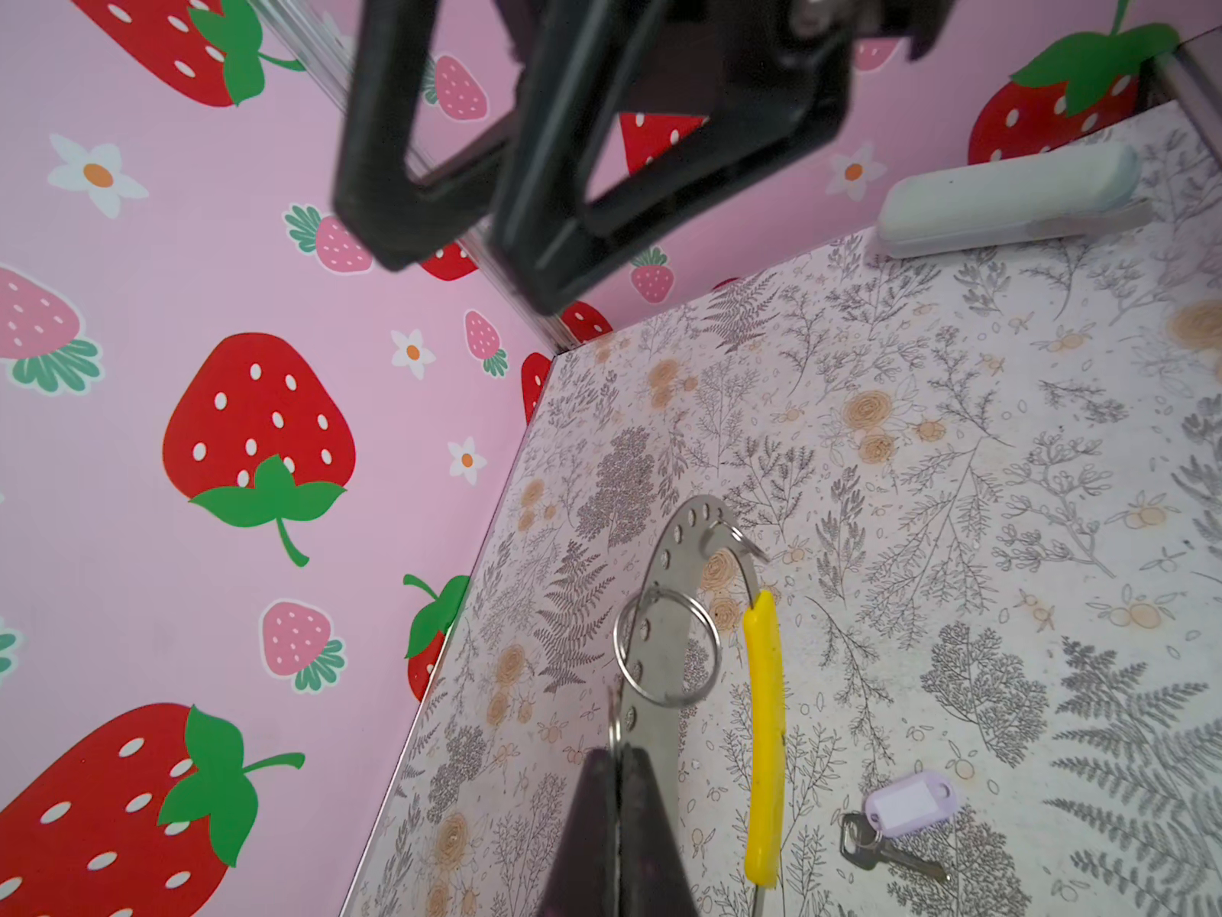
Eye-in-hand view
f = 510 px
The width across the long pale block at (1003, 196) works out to three inches.
